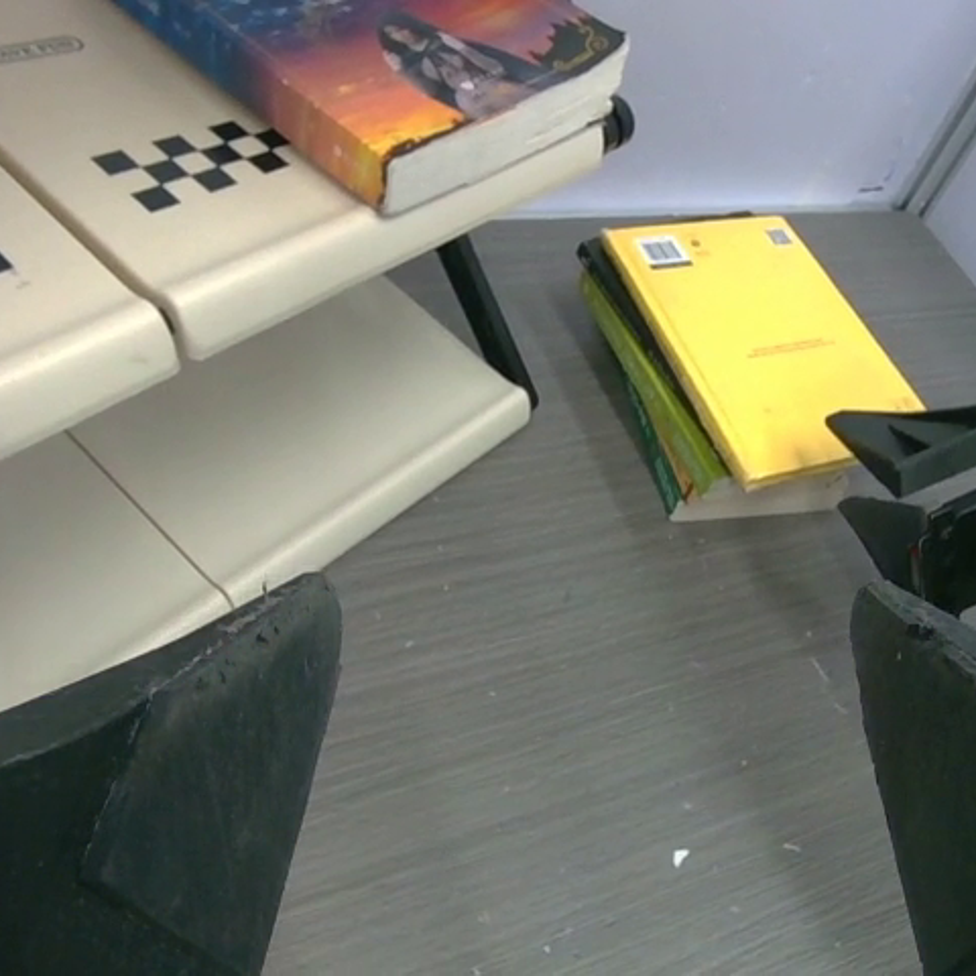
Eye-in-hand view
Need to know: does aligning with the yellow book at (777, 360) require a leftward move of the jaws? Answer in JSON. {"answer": false}
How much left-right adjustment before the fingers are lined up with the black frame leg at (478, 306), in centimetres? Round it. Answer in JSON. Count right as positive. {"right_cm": -8}
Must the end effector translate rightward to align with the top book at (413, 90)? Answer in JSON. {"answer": false}
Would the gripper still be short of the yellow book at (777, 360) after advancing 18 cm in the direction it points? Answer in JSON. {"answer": true}
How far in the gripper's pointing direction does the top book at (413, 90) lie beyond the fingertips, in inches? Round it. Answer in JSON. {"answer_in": 10}
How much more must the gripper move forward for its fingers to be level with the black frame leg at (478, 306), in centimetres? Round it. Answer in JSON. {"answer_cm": 38}
